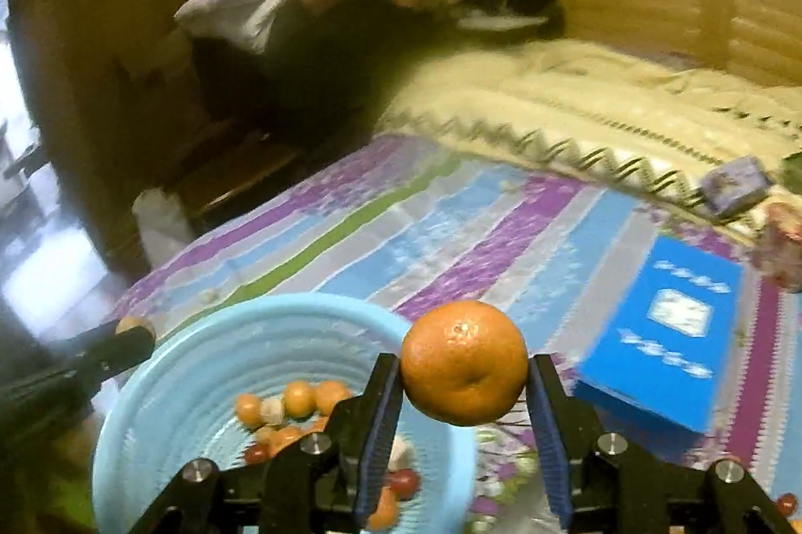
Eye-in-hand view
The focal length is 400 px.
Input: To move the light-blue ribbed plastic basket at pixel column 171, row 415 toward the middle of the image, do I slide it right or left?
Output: right
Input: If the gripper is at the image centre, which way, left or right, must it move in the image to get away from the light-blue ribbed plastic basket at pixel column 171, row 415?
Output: right
